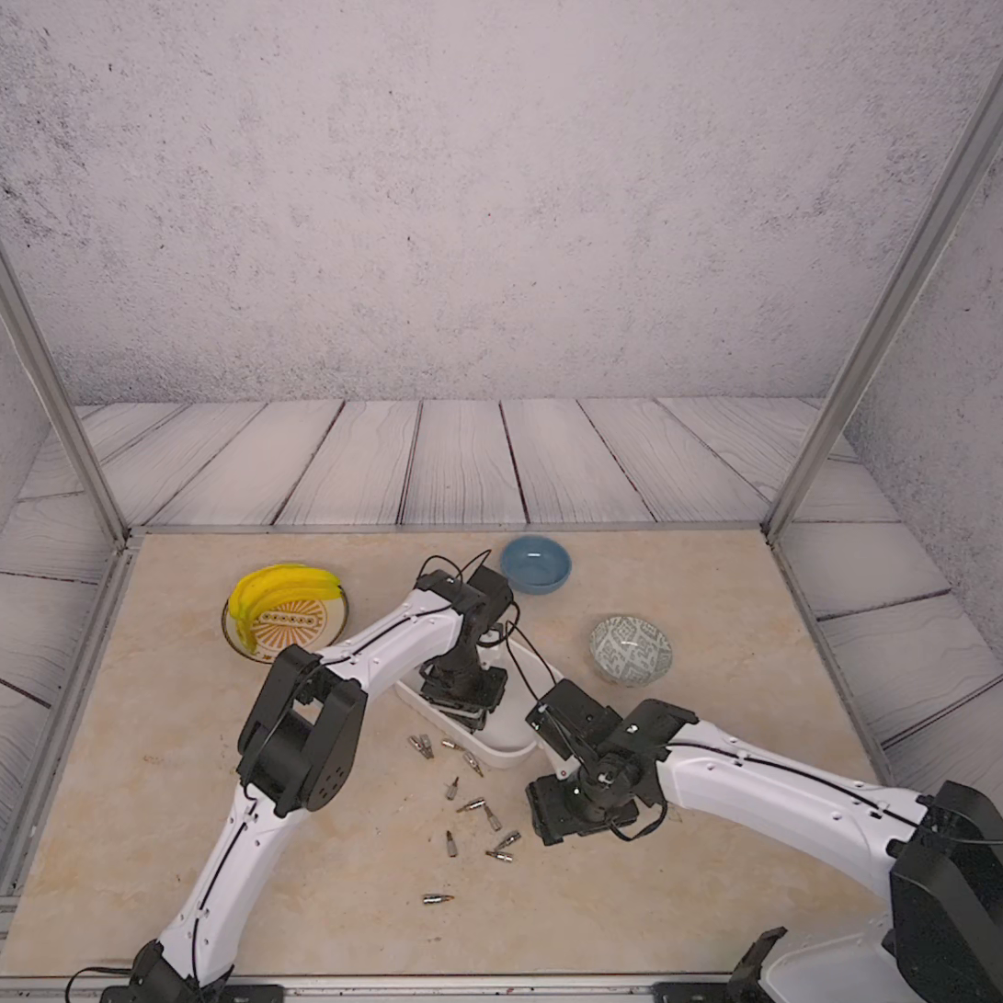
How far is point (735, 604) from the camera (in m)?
1.127
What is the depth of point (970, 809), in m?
0.450
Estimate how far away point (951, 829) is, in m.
0.475
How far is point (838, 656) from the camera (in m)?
1.109
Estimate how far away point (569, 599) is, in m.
1.139
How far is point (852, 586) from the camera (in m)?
1.081
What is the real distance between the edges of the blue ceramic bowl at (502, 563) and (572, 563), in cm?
11.5
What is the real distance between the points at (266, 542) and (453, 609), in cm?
58.4
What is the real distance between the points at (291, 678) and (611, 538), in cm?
78.4
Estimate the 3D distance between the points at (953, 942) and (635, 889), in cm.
45.7
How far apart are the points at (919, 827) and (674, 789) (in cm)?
16.8
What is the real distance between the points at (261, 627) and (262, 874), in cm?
49.5
